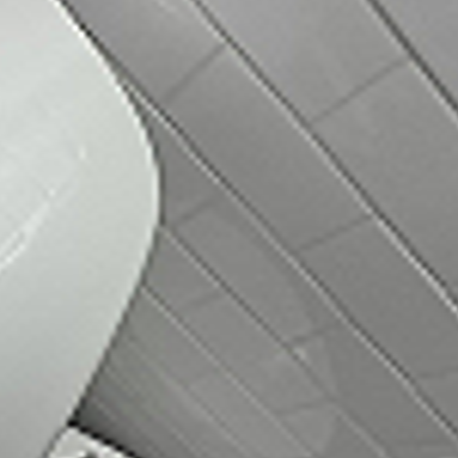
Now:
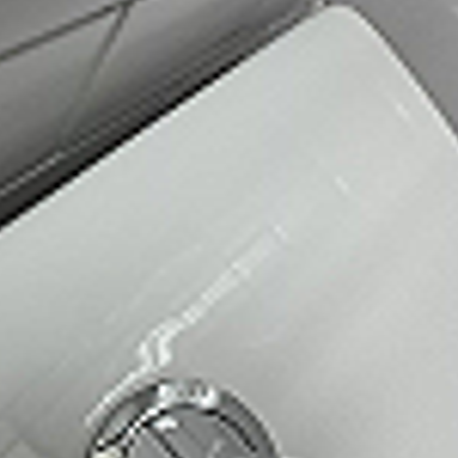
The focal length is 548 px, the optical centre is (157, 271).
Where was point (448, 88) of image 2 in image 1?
[108, 14]
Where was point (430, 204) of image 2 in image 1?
[66, 94]
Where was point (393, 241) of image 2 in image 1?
[29, 117]
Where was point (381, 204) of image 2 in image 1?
[21, 91]
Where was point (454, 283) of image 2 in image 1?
[82, 150]
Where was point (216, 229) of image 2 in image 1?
out of view
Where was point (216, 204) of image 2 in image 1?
out of view
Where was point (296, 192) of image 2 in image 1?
out of view
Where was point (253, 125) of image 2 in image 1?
out of view
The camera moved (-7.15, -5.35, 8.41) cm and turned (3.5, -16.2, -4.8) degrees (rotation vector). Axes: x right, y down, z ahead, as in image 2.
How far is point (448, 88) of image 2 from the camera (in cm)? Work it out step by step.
Same point in image 1: (108, 14)
Lens distortion: small
Without the rotation = (108, 14) rotated by (-3.5, 16.2, 4.8) degrees = (284, 53)
Shift in x = 284 − 448 = -164 px
Pixels from centre = 284 − 157 = 127 px
Depth = (focal length × move right − pixels from centre × move ahead) ÷ shift = (548 × (-7.15) − 127 × 8.41) ÷ (-164) = (-3918.2 − 1068.07) ÷ (-164) = -4986.27 ÷ (-164) = 30.4 cm
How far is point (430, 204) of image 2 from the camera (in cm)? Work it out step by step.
Same point in image 1: (66, 94)
Lens distortion: small
Without the rotation = (66, 94) rotated by (-3.5, 16.2, 4.8) degrees = (236, 131)
Shift in x = 236 − 430 = -194 px
Pixels from centre = 236 − 157 = 79 px
Depth = (focal length × move right − pixels from centre × move ahead) ÷ shift = (548 × (-7.15) − 79 × 8.41) ÷ (-194) = (-3918.2 − 664.39) ÷ (-194) = -4582.59 ÷ (-194) = 23.6 cm
